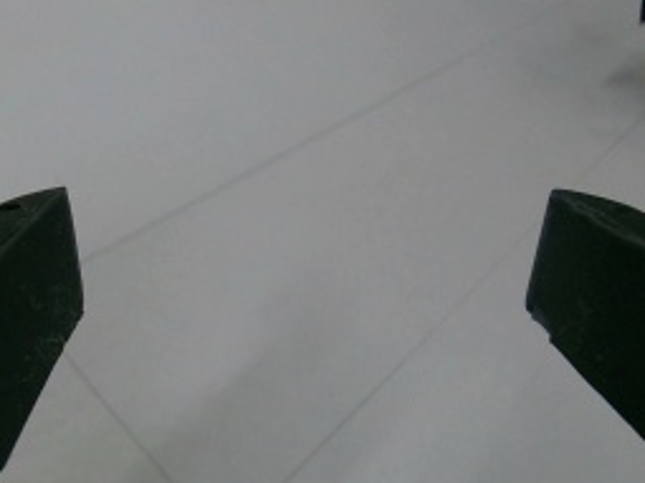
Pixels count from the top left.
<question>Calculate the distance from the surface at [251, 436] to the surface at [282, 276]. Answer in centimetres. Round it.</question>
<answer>approx. 6 cm</answer>
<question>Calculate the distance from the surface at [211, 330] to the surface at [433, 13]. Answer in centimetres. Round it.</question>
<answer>approx. 28 cm</answer>
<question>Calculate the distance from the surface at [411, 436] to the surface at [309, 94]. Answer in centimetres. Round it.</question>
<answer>approx. 17 cm</answer>
